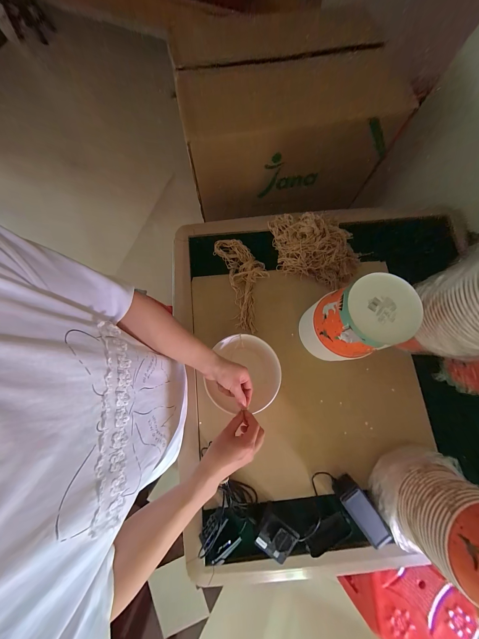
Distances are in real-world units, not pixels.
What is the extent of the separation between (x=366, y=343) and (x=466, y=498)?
1.070 ft

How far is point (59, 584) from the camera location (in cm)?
18.9

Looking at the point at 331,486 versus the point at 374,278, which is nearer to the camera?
the point at 374,278

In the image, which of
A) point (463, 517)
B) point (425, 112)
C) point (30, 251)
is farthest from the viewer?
point (425, 112)

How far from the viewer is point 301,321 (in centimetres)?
60.1

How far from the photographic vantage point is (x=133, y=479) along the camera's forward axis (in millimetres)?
266

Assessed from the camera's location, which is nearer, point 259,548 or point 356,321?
point 356,321

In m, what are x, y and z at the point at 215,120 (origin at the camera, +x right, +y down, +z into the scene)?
(-0.059, -0.486, 0.526)

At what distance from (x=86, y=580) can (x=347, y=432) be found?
554 mm

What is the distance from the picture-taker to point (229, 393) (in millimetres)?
449

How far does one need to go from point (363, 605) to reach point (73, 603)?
925 millimetres

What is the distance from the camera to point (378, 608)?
2.047 ft

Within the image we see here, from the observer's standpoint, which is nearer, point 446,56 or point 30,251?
point 30,251

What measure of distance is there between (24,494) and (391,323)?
502 mm

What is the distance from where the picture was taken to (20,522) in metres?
0.169

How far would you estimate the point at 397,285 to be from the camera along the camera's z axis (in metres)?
0.377

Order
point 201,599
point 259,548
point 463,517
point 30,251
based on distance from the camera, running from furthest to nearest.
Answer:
1. point 201,599
2. point 259,548
3. point 463,517
4. point 30,251

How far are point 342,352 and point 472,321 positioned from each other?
208 mm

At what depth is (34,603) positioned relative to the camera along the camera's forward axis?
0.559 ft

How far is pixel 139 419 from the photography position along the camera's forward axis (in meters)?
0.298

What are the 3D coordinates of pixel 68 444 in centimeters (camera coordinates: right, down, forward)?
(-16.8, 12.2, 21.1)

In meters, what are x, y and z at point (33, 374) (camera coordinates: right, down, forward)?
(-0.182, 0.049, 0.190)

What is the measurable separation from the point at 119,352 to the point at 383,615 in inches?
40.88
